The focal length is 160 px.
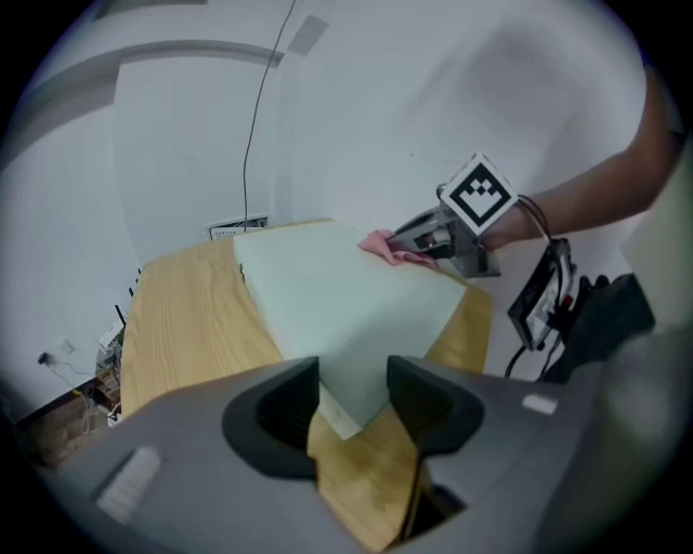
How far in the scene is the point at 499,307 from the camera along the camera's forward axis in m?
0.291

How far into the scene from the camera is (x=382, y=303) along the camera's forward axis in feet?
0.469

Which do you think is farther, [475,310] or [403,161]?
[403,161]

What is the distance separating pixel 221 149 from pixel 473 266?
892 millimetres

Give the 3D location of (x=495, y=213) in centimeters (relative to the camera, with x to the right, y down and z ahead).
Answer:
(16.0, -6.9, 13.7)

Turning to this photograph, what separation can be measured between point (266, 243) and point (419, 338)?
24.6 centimetres

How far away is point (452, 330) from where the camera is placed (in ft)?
0.721

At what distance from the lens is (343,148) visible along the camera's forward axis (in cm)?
46.1

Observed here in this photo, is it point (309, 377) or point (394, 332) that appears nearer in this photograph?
point (309, 377)

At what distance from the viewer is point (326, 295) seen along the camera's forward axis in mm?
143

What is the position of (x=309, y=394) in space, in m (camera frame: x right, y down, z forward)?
(-0.023, 0.067, 0.080)

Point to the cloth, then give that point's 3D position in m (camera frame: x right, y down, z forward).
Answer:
(384, 248), at (0.056, -0.045, 0.250)

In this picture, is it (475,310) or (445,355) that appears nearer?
(445,355)

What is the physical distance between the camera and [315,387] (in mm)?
91

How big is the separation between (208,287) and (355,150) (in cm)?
53.2

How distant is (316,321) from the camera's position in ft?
0.407

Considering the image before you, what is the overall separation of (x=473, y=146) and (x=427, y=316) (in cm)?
38.1

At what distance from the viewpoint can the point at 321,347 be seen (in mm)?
111
